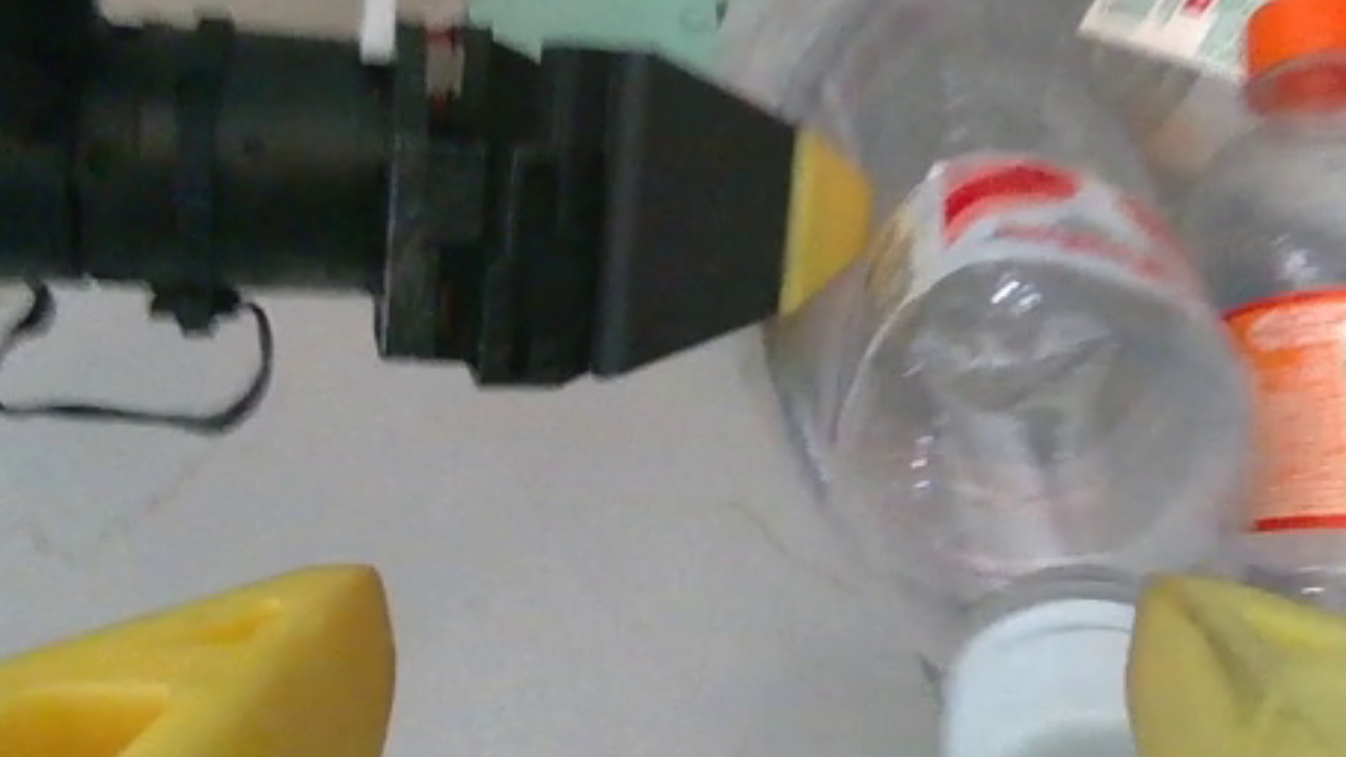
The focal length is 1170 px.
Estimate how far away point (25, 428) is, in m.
0.617
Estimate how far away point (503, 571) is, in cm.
51.8
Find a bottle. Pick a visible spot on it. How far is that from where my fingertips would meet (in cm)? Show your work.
Where the fingertips would meet: at (765, 625), depth ≈ 9.4 cm
Bottle: at (1041, 428), depth ≈ 19.6 cm
Ahead = object depth - fingertip depth = 19.6 - 9.4 = 10.2 cm
Right of the fingertips ≈ 4.8 cm
Down from the fingertips ≈ 0.4 cm
Total distance = sqrt(ahead^2 + right^2 + down^2) = sqrt(10.2^2 + 4.8^2 + 0.4^2) = 11.3 cm
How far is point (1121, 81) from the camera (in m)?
0.292
